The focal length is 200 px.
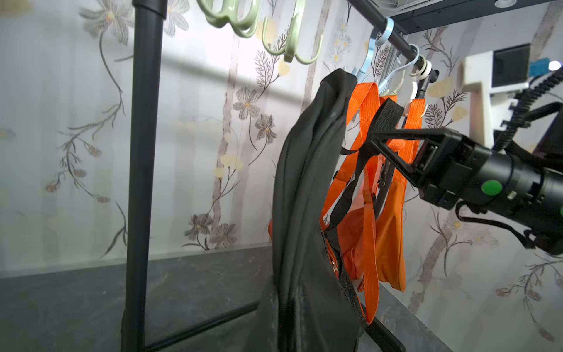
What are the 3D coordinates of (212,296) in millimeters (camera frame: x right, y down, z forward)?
(-198, 307, 526)

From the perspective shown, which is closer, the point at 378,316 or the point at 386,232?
the point at 386,232

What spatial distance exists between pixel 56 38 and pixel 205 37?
303 mm

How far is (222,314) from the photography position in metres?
0.486

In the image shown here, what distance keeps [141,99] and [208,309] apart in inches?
19.53

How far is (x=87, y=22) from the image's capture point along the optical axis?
0.425 m

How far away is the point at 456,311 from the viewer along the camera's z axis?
0.629m

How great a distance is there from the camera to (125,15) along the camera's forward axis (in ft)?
1.483

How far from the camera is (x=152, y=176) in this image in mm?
215

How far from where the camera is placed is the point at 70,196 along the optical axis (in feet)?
1.667

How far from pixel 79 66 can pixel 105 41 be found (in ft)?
0.253

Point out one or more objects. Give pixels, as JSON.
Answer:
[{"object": "green hooks", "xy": [289, 53]}]

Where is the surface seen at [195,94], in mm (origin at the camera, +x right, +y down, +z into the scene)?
(-268, -219, 577)

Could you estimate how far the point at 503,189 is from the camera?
0.185 metres

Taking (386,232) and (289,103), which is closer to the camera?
(386,232)

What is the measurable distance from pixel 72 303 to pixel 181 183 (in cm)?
33.9

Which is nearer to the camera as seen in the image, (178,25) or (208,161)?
(178,25)

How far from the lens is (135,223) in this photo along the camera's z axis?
21.6 cm
